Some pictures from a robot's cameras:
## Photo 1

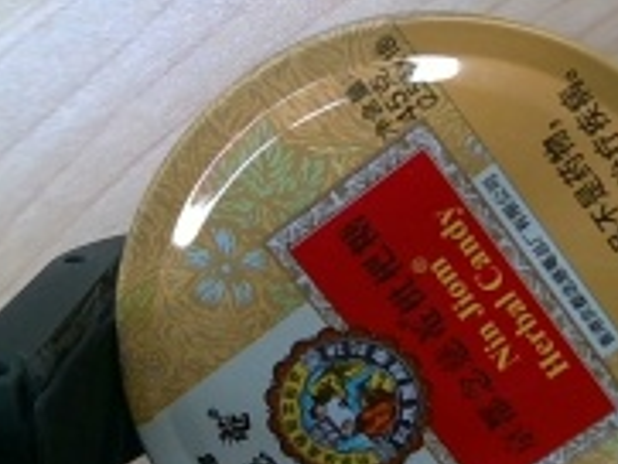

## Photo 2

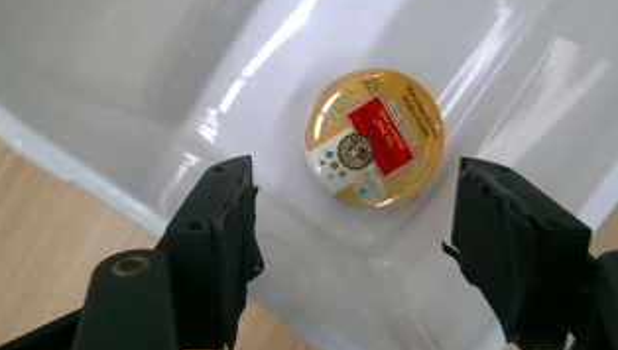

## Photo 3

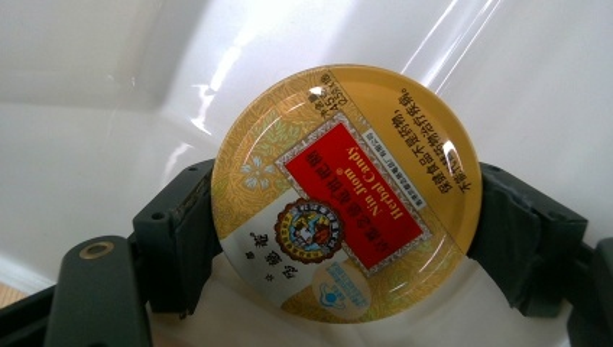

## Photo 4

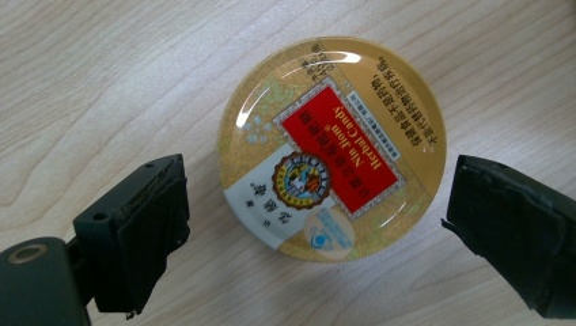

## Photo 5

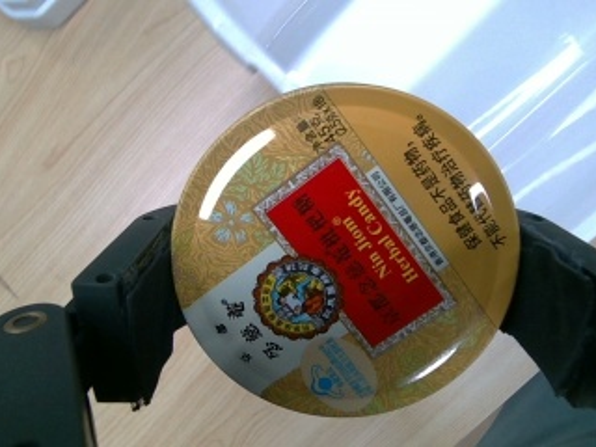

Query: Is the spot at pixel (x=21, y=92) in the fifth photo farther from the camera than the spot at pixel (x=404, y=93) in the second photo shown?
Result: Yes
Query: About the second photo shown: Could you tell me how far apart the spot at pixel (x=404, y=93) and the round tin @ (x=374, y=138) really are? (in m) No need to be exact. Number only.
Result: 0.03
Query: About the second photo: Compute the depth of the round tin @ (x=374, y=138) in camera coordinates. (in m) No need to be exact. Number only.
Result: 0.21
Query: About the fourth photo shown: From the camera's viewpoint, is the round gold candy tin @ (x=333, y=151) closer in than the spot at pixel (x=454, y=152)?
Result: Yes
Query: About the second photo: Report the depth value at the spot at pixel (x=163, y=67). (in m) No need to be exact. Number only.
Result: 0.24
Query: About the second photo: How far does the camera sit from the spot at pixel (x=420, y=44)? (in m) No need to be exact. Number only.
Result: 0.24
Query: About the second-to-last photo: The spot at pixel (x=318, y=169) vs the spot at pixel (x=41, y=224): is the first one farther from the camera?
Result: No
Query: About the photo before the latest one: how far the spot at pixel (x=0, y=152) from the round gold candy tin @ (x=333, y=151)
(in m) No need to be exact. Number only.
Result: 0.13
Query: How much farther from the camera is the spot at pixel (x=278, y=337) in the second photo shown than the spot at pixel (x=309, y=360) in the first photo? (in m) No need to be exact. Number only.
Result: 0.18
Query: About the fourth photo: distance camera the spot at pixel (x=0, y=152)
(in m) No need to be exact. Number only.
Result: 0.11
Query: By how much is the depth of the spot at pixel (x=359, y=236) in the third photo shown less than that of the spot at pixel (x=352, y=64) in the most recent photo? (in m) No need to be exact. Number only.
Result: 0.19
